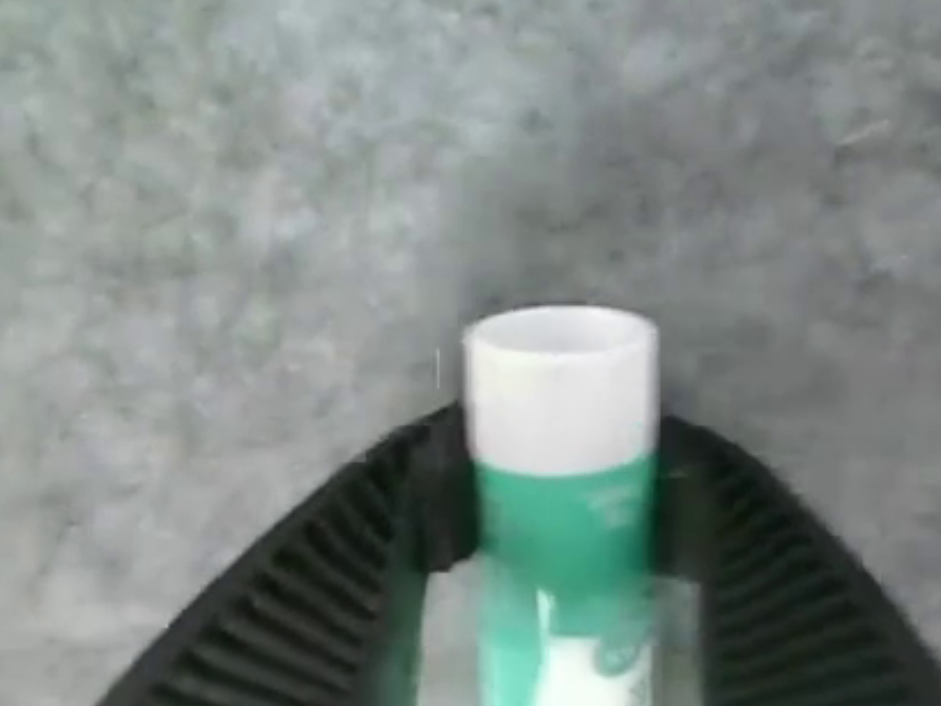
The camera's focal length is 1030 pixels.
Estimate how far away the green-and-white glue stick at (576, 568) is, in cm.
11.2
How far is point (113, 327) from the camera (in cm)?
12.1
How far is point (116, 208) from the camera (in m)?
0.118
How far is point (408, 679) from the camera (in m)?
0.097
